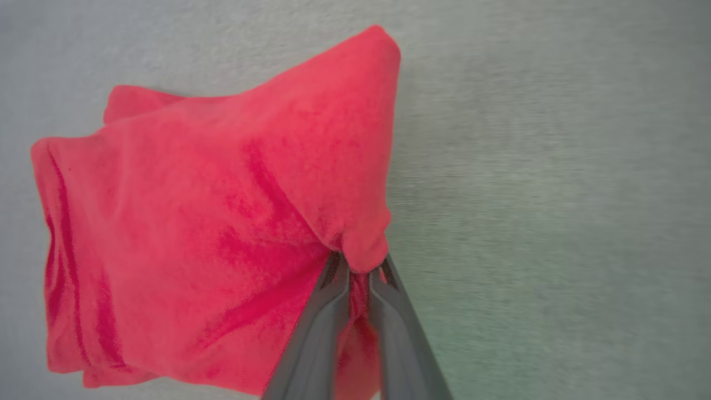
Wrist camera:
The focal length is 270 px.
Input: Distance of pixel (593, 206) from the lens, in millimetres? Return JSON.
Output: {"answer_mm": 134}
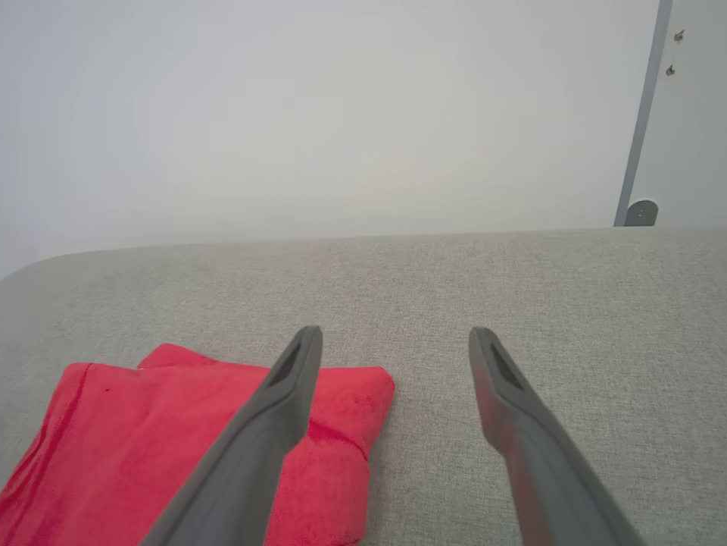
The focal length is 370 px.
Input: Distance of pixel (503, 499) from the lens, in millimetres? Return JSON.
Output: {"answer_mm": 173}
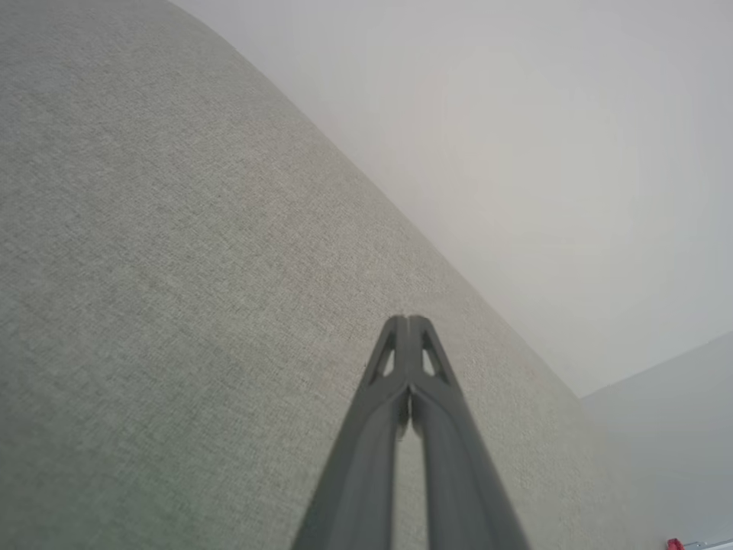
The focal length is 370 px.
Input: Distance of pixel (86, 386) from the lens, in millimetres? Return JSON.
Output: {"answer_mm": 151}
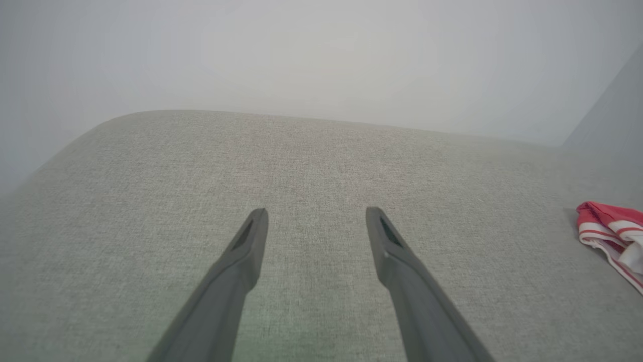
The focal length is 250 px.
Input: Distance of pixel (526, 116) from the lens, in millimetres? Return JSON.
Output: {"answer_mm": 577}
